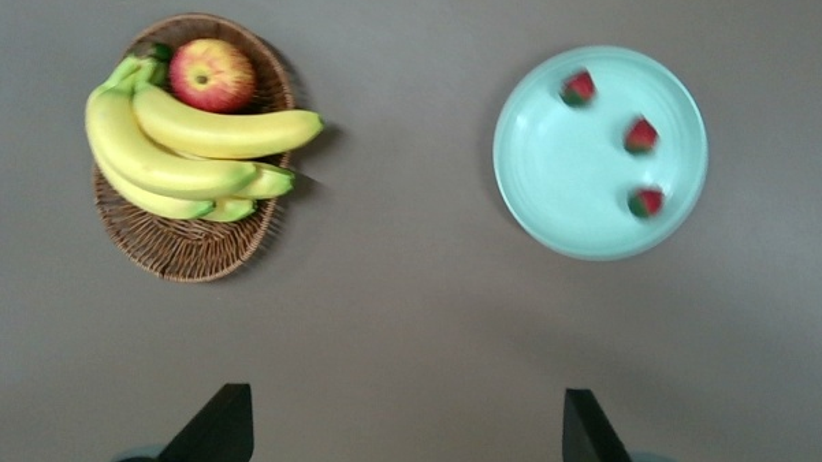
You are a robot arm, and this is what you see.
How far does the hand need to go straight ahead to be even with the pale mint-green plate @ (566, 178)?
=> Roughly 37.7 cm.
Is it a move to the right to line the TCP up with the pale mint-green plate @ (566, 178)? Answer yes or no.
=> Yes.
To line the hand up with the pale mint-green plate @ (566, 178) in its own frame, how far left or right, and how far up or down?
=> Right 13.5 cm, up 6.9 cm.
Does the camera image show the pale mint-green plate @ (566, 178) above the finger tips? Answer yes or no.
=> Yes.
